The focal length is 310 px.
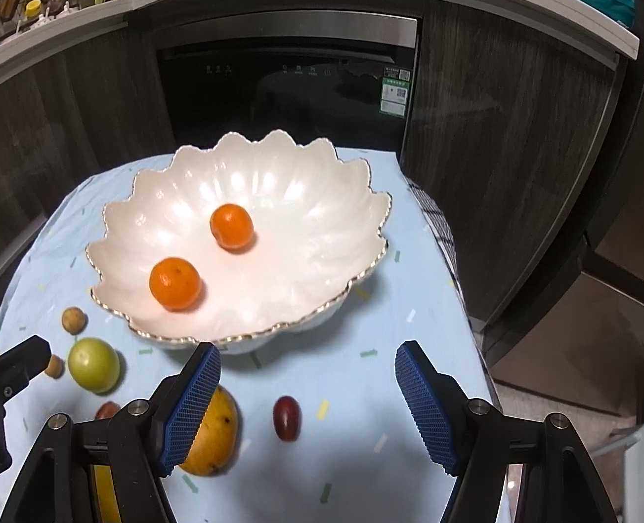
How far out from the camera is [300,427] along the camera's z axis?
0.629 ft

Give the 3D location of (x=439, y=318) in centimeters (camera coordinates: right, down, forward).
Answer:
(10.3, 4.9, 24.9)

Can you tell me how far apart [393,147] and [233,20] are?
385mm

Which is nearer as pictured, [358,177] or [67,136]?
[358,177]

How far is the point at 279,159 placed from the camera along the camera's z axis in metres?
0.348

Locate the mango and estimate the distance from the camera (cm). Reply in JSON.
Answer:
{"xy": [217, 438], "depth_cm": 15.9}

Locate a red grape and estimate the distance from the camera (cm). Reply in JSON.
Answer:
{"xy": [287, 419], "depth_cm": 18.4}

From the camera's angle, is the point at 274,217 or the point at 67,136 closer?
the point at 274,217

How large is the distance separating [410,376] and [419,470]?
0.421 feet

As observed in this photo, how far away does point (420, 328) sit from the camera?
24.4cm

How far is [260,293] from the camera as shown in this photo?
26.4 cm

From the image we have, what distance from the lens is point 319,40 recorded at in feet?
1.320

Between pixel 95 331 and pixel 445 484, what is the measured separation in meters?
0.330

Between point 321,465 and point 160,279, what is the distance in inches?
7.43

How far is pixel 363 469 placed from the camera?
0.170 m

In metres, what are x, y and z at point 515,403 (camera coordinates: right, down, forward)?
(0.516, 0.371, 0.622)

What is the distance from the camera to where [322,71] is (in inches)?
17.52

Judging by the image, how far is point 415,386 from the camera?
94 millimetres

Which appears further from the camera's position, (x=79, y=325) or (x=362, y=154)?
(x=362, y=154)
